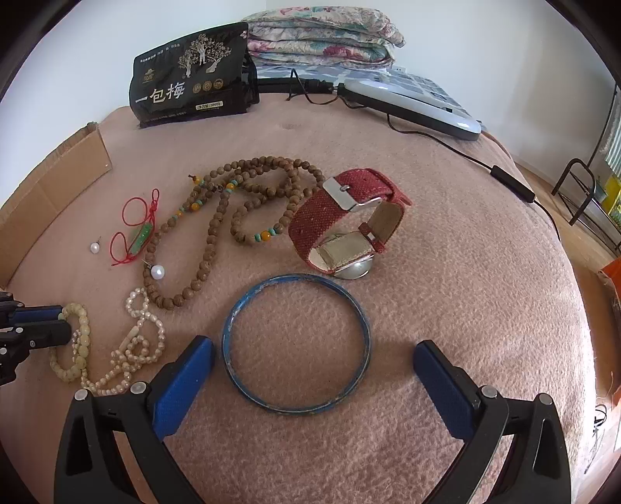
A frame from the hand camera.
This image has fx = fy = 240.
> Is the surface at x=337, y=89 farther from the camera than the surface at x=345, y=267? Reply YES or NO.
YES
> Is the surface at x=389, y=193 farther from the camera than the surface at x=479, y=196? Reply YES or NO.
NO
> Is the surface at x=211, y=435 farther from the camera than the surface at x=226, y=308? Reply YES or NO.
NO
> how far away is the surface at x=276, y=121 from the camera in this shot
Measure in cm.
25.9
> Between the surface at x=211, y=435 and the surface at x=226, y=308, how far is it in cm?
6.5
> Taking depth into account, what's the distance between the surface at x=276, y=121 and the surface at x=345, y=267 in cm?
23.5
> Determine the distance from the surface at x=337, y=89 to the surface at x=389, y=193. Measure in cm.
38.9
